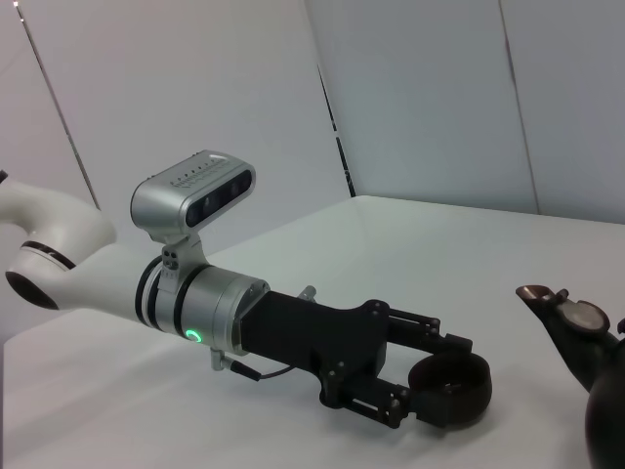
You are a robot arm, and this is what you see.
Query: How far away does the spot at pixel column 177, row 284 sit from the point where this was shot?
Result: 42.2 cm
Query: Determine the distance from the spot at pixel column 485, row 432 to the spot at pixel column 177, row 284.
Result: 22.7 cm
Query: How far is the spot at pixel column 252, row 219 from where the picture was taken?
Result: 95.6 cm
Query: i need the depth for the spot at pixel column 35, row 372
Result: 65.5 cm
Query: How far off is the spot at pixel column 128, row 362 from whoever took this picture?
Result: 61.0 cm
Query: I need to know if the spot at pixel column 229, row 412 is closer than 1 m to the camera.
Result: yes
